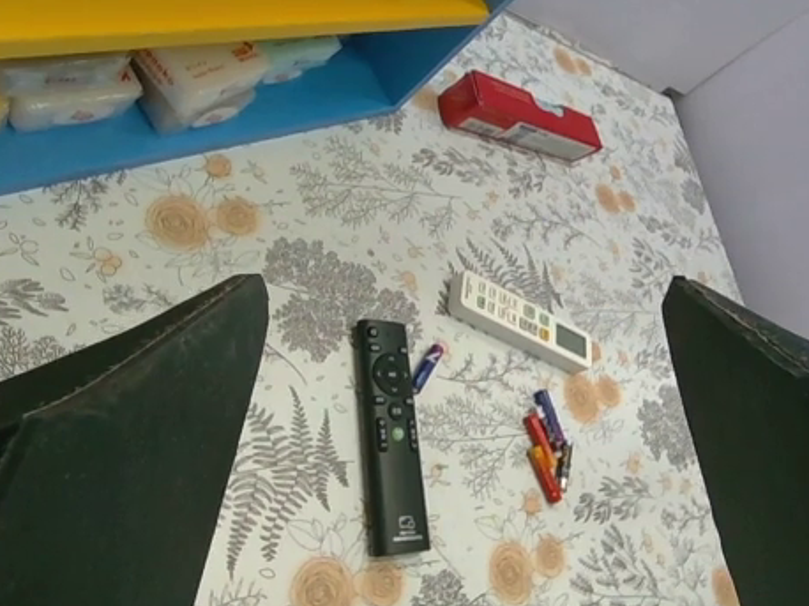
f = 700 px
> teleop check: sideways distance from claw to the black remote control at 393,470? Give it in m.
left 0.049m
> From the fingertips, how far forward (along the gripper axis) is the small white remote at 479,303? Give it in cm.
21.4cm
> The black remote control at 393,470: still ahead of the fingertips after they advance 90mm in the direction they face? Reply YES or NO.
NO
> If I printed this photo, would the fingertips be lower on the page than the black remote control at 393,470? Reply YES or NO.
NO
